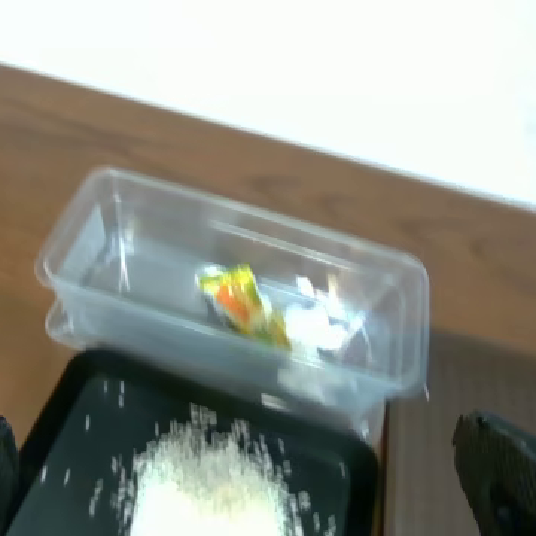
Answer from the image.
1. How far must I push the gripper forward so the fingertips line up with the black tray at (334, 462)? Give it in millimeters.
Roughly 234 millimeters ahead of the tips.
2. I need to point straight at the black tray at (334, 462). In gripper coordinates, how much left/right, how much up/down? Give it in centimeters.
Go 8.9 centimeters to the right and 26.6 centimeters down.
